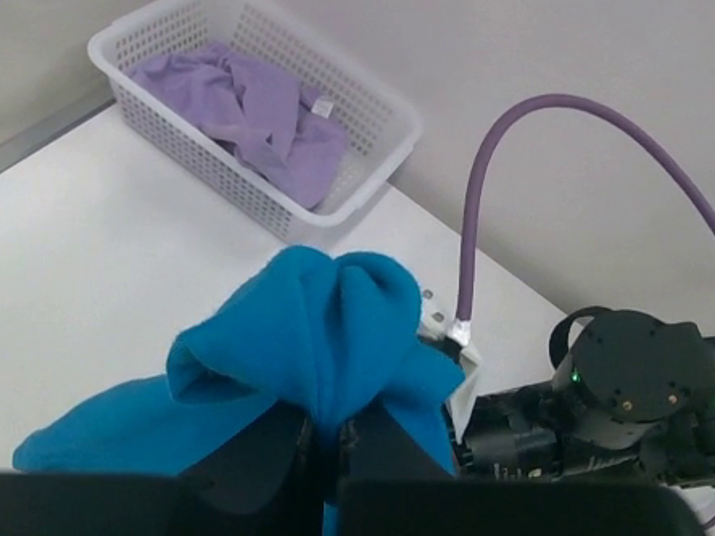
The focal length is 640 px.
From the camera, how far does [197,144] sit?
0.687 metres

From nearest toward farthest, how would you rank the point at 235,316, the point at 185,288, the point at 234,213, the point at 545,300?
the point at 235,316 < the point at 185,288 < the point at 234,213 < the point at 545,300

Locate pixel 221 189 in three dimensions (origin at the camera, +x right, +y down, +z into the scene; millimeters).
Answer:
(-161, -93, 755)

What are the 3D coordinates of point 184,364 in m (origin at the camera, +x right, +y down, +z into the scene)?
(-0.033, 0.018, 0.119)

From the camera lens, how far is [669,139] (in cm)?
70.5

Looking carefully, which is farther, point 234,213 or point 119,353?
point 234,213

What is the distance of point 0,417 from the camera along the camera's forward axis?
55.5 cm

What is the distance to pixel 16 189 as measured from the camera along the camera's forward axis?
0.686 m

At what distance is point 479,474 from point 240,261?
0.462 m

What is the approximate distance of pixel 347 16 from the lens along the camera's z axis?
0.811 m

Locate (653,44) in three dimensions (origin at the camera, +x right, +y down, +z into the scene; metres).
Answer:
(0.306, -0.232, 0.655)

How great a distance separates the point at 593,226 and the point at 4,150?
714mm

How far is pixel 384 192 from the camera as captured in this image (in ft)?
2.906

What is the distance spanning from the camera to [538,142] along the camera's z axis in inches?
30.94

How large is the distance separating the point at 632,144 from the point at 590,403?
520 mm

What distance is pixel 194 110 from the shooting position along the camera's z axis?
776 millimetres

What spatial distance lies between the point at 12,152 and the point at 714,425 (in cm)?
72.4

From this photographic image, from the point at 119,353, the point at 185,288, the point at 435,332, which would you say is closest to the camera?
the point at 435,332

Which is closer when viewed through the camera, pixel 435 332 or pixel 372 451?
pixel 372 451

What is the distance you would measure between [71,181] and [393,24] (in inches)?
16.73

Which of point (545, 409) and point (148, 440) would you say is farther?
point (545, 409)

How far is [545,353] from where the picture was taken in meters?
0.826

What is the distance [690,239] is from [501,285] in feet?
0.784
